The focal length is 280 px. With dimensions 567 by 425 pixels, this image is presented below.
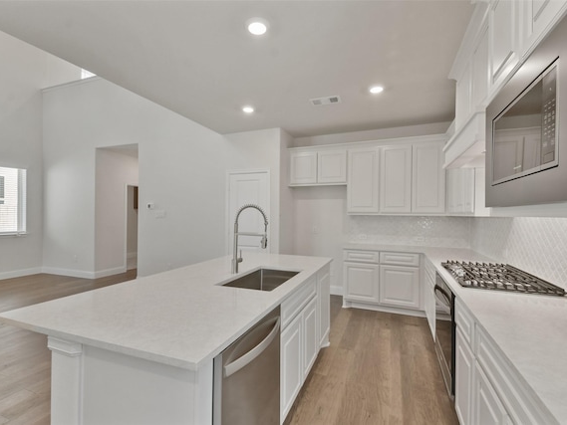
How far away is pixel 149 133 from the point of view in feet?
17.8

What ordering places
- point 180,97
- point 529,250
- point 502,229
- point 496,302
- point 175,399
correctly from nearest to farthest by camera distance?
point 175,399 < point 496,302 < point 529,250 < point 502,229 < point 180,97

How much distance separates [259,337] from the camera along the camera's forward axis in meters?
1.34

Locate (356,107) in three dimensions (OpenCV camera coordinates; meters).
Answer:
(0.95, -1.36, 3.66)

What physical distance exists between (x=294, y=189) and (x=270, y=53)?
278cm

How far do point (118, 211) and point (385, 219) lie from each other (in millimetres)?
5737

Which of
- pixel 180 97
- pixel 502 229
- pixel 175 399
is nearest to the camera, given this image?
pixel 175 399

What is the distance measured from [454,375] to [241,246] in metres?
3.46

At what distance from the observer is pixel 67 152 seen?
6106 mm

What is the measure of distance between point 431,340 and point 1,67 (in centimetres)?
872

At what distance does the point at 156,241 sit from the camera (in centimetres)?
537

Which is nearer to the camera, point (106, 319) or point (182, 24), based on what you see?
point (106, 319)

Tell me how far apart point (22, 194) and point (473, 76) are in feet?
26.3

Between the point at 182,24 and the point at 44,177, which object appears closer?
the point at 182,24

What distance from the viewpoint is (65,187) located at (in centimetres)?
613

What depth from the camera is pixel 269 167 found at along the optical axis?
178 inches

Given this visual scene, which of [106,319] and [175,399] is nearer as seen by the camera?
[175,399]

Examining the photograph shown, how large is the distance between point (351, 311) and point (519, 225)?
2.33m

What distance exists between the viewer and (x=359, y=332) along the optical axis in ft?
10.7

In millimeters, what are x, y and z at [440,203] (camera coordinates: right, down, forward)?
(2131, -122, 3811)

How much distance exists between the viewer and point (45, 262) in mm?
6291

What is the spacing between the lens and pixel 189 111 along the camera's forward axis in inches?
150

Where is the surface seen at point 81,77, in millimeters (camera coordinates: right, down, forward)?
(-4945, -3316, 6851)
